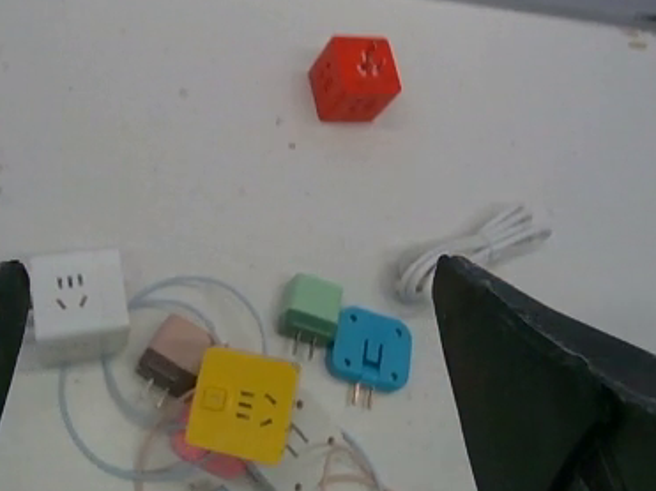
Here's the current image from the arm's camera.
The pinkish-brown plug at <174, 355> or the yellow socket cube at <241, 403>: which one is farther away from the camera?
=> the pinkish-brown plug
open gripper how much for the blue plug at <372, 348>? Round it.
=> 0.06 m
Is the yellow socket cube at <241, 403>'s width under 0.1 m?
=> yes
Who's farther from the camera here, the green plug at <312, 306> or the white cube at <76, 301>?
=> the green plug
